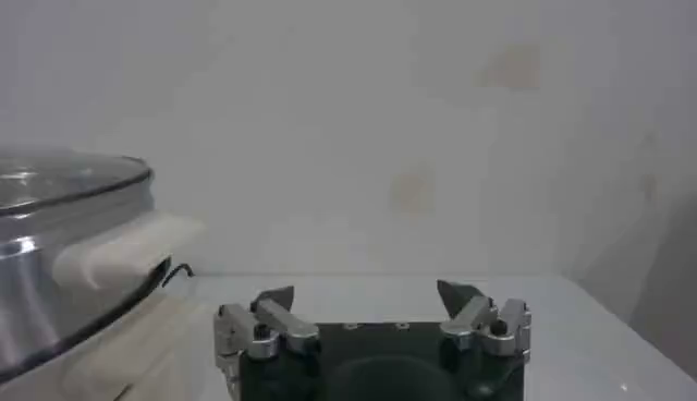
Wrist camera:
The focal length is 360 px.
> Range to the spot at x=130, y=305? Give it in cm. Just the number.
22
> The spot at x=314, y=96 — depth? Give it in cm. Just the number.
52
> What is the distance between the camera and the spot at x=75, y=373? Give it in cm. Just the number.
18
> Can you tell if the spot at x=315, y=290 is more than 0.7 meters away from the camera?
no
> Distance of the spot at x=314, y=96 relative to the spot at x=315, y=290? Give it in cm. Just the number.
29
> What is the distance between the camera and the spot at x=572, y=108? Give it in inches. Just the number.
20
